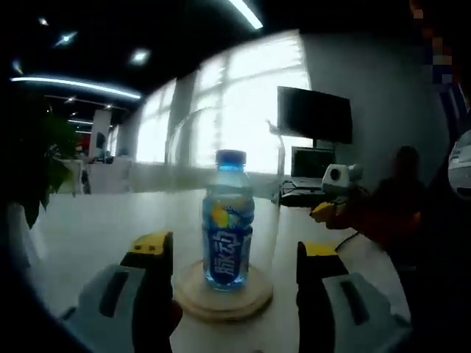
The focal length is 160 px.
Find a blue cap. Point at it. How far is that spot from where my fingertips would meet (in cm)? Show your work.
Where the fingertips would meet: pixel (236, 229), depth ≈ 12.4 cm
Blue cap: pixel (224, 156), depth ≈ 19.1 cm
Ahead = object depth - fingertip depth = 19.1 - 12.4 = 6.7 cm
Right of the fingertips ≈ -1.5 cm
Down from the fingertips ≈ -6.7 cm
Total distance = √(ahead² + right² + down²) = √(6.7² + (-1.5)² + (-6.7)²) = 9.6 cm
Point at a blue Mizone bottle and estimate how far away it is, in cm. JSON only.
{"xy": [228, 202], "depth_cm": 17.8}
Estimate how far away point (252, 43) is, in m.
1.713
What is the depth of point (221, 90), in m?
1.961
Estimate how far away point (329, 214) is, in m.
0.218
